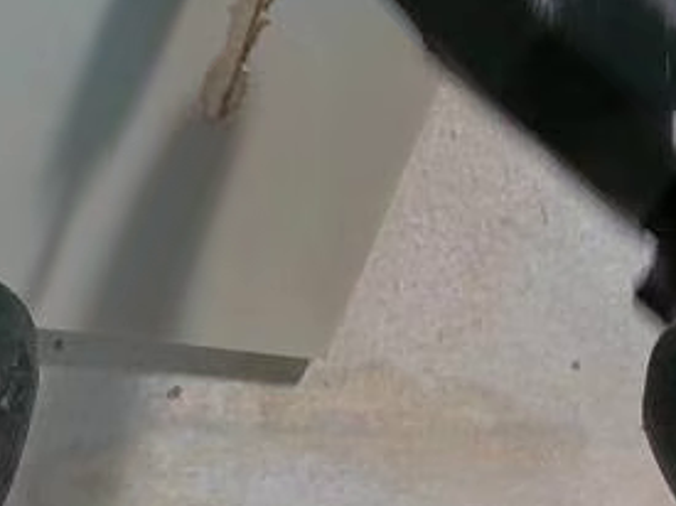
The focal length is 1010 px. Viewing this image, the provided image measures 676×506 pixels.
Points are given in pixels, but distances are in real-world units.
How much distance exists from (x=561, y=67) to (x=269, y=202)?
114mm

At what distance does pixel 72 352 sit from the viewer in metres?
0.222

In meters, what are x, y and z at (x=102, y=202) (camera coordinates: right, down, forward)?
(-0.049, -0.010, 0.205)

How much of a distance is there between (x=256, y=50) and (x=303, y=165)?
0.031m

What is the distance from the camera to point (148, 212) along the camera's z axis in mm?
213

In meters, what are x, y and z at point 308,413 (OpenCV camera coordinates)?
(-0.008, 0.043, 0.270)

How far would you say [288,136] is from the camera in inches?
8.74

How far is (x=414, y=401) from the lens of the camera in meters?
0.290

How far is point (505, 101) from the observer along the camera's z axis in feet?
0.445

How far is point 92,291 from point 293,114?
58 mm

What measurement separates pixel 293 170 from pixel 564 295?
0.367ft

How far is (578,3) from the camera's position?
119 millimetres

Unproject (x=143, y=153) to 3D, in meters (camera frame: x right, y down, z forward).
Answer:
(-0.040, -0.021, 0.205)

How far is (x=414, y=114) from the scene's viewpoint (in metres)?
0.239

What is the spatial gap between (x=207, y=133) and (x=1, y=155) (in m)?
0.044

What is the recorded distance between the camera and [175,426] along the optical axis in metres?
0.248

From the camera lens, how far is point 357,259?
25.2 cm
